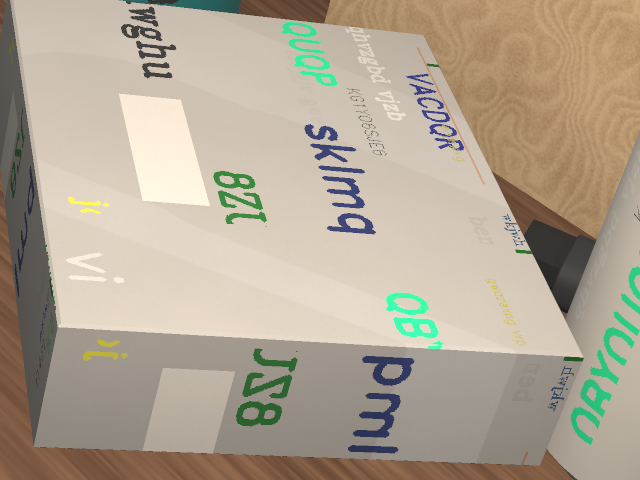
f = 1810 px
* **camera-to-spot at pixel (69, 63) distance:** 540 mm
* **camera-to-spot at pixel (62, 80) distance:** 531 mm
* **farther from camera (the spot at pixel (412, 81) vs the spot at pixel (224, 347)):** the spot at pixel (412, 81)
